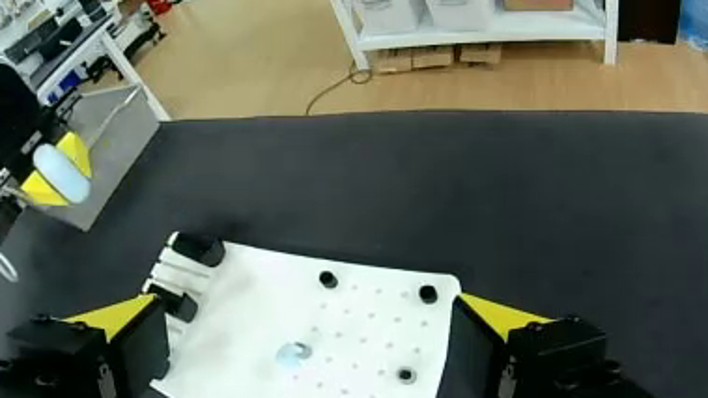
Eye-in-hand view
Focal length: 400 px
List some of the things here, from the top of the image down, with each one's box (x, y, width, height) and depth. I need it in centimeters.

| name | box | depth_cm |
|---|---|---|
| cardboard box | [460, 43, 43, 21] | 155.0 |
| cardboard box | [413, 45, 41, 24] | 164.6 |
| cardboard box | [374, 49, 39, 26] | 175.1 |

